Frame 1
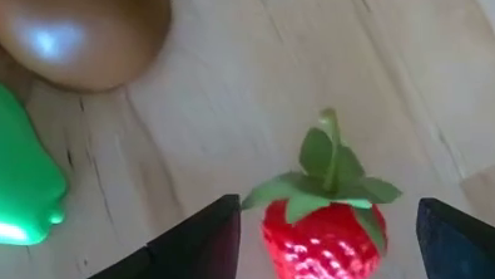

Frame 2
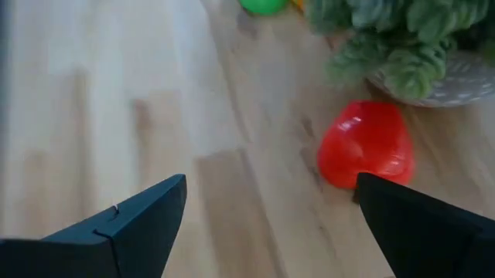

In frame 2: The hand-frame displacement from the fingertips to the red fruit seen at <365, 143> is 2 inches to the right, 0 inches up and 1 inch forward.
